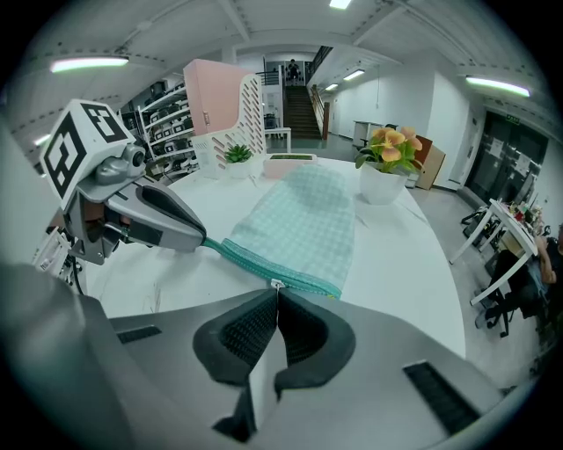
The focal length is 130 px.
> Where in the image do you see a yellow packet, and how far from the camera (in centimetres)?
No yellow packet in view, so I can't say.
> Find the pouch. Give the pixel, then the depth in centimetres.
(x=303, y=224), 15.7 cm
